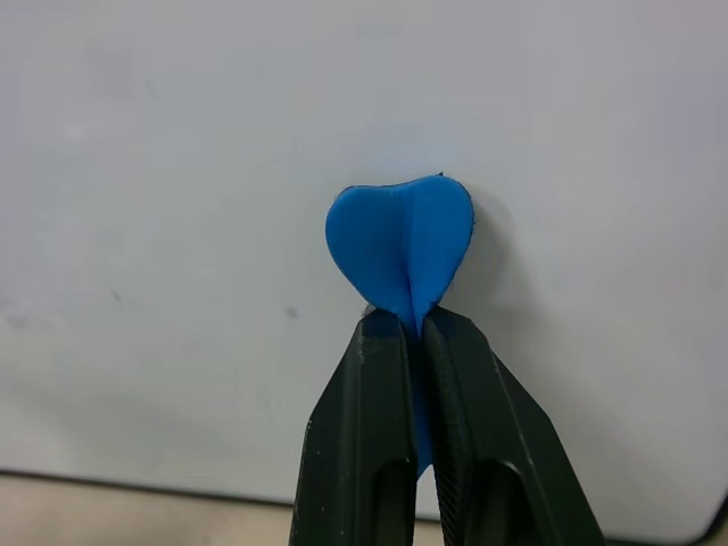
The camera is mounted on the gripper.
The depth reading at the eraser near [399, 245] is 9.2 cm.
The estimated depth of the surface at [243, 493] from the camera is 15.8 cm.
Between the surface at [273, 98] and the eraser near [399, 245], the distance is 4.2 cm.
